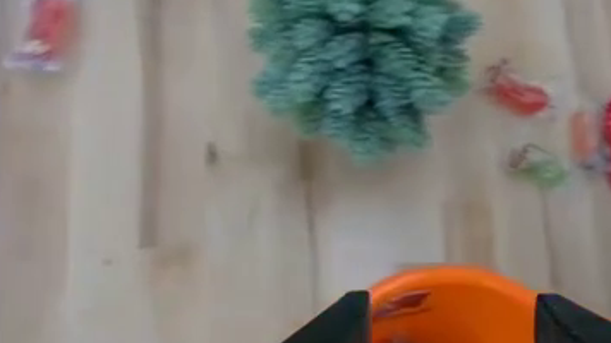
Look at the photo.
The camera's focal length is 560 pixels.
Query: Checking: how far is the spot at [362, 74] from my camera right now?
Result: 32.9 cm
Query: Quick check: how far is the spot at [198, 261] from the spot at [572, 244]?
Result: 29.1 cm
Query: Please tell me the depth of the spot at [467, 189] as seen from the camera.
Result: 43.1 cm
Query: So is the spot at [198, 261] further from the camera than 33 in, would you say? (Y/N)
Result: N
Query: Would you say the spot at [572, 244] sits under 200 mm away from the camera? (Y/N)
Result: N
